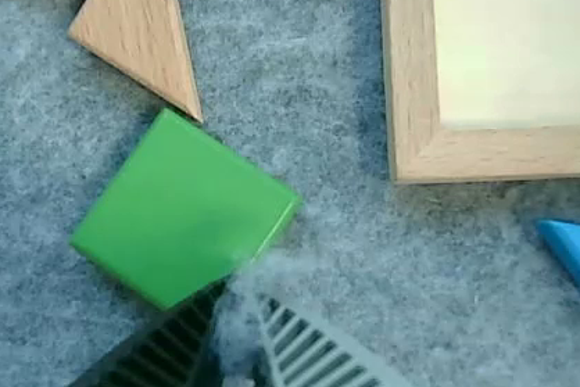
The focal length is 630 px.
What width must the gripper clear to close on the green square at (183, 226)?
3.3 centimetres
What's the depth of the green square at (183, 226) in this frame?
12.9 centimetres
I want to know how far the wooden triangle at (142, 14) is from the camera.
13.4 centimetres
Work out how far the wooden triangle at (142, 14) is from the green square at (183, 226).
4.7 centimetres
